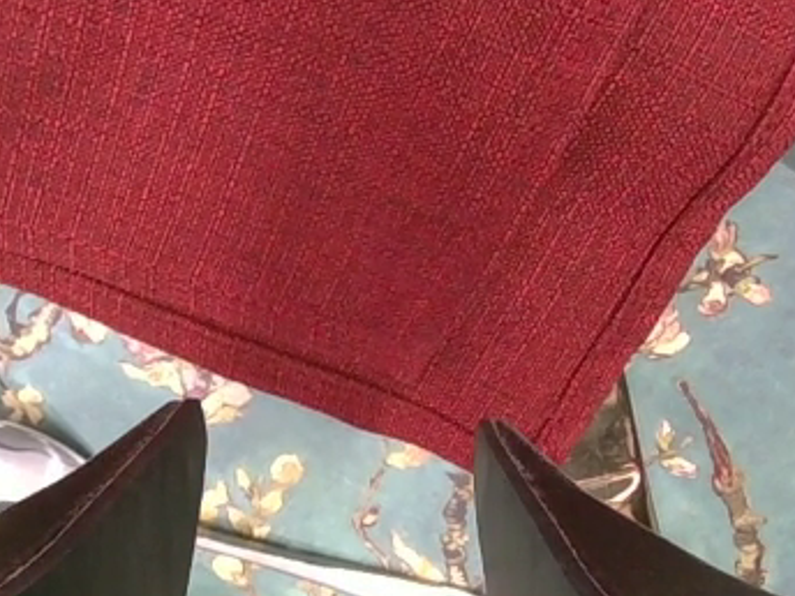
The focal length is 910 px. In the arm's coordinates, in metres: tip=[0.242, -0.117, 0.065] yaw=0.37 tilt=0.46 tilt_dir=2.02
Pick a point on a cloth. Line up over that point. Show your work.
Cloth: at (354, 79)
Going straight down, the gripper lands at: (346, 333)
Error right in the image ≈ 0.002 m
Error up in the image ≈ 0.053 m
Image right, in the arm's axes = (cos(yaw), sin(yaw)) = (cos(0.37), sin(0.37)) = (0.932, 0.362)
Image up, in the arm's axes = (-sin(yaw), cos(yaw)) = (-0.362, 0.932)
Move = error right × image right + error up × image up = 0.002 × (0.932, 0.362) + 0.053 × (-0.362, 0.932) = (-0.017, 0.050) m
Goal = tip + move = (0.242, -0.117) + (-0.017, 0.050) = (0.225, -0.067) m
Distance to move = √((-0.017)² + 0.050²) = 0.053 m
Lined up already (within 0.02 m)? 0.053 ≥ 0.02, so no
